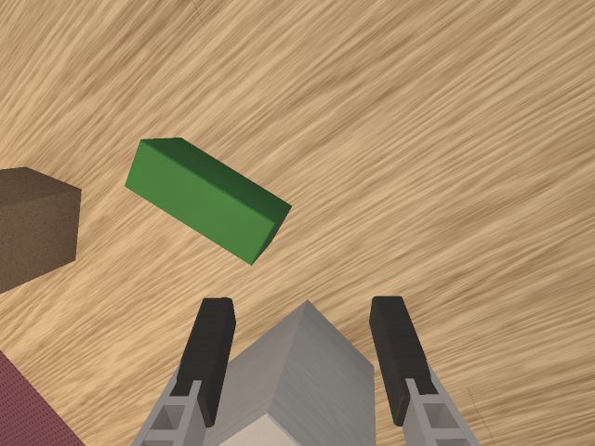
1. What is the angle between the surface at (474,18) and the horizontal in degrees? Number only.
0
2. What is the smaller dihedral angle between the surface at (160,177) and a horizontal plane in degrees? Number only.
0
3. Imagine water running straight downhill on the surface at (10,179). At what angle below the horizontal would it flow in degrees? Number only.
90
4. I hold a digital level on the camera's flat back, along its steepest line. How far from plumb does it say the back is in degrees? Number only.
70
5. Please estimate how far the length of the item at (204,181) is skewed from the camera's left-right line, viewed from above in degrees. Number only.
30
